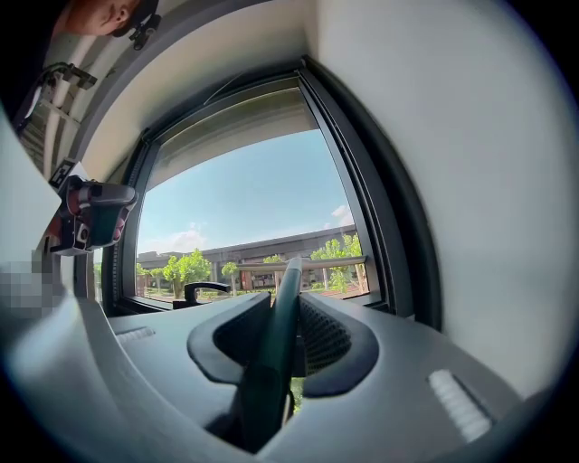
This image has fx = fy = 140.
How much distance separates the camera from the point at (395, 274)?
6.4 inches.
which one is more distant the point at (378, 172) or the point at (286, 126)
The point at (286, 126).
The point at (395, 274) from the point at (236, 159), distance?
21.8 inches.
How far does the camera sit from the point at (236, 159)?
17.8 inches.
Roughly how far is the point at (284, 208) from the point at (322, 140) in the actual scene?
10.2 inches.
